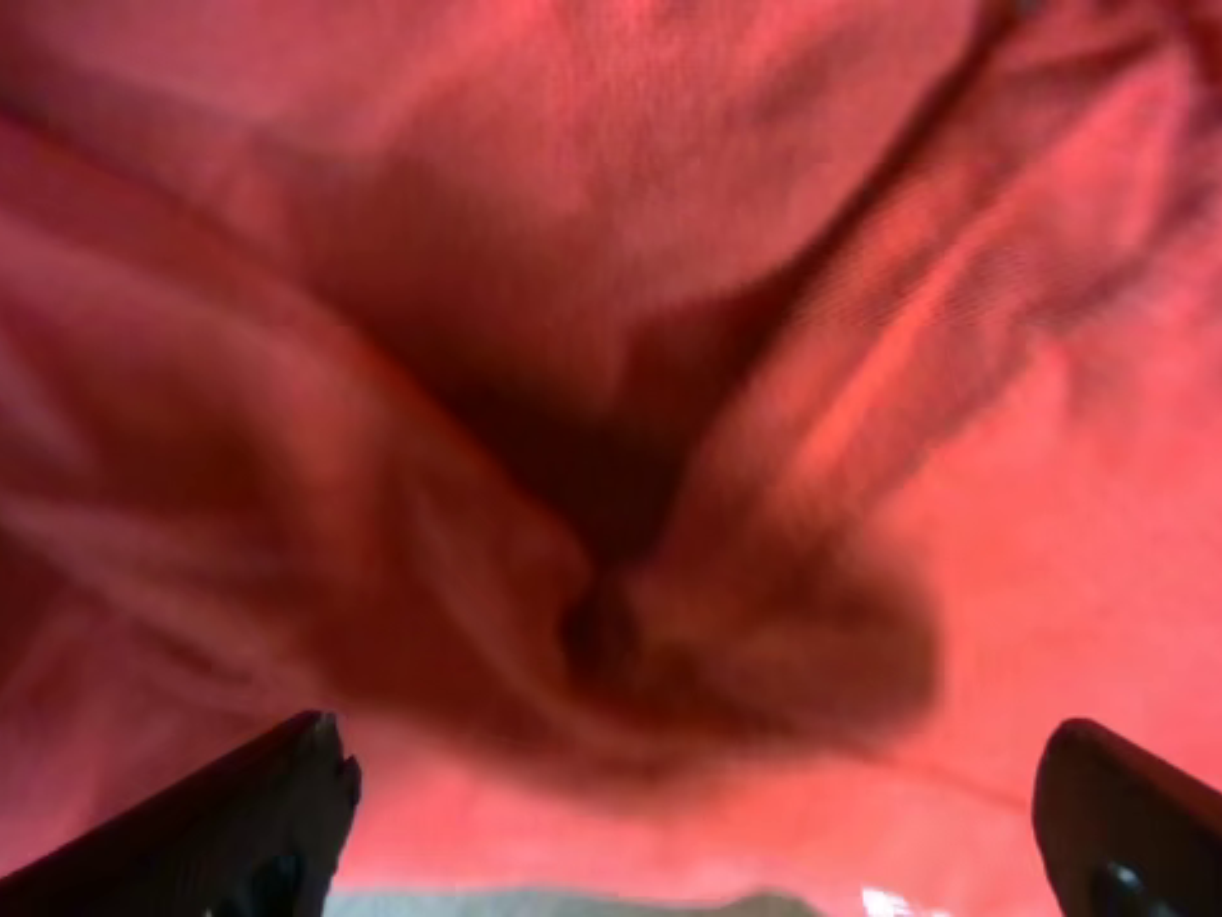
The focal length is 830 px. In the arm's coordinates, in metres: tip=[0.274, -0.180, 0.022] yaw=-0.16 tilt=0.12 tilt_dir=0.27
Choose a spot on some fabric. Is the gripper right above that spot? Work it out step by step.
Fabric: at (714, 403)
Where the gripper would land: (671, 621)
Gap right in the picture ≈ 0.006 m
Gap up in the picture ≈ 0.033 m
Picture right, in the arm's axes = (cos(yaw), sin(yaw)) = (cos(-0.16), sin(-0.16)) = (0.987, -0.159)
Picture up, in the arm's axes = (-sin(yaw), cos(yaw)) = (0.159, 0.987)
Move = gap right × picture right + gap up × picture up = 0.006 × (0.987, -0.159) + 0.033 × (0.159, 0.987) = (0.011, 0.032) m
Target = tip + move = (0.274, -0.180) + (0.011, 0.032) = (0.285, -0.148) m
Distance to move = √(0.011² + 0.032²) = 0.034 m
Lined up (within 0.02 m)? 0.034 ≥ 0.02, so no
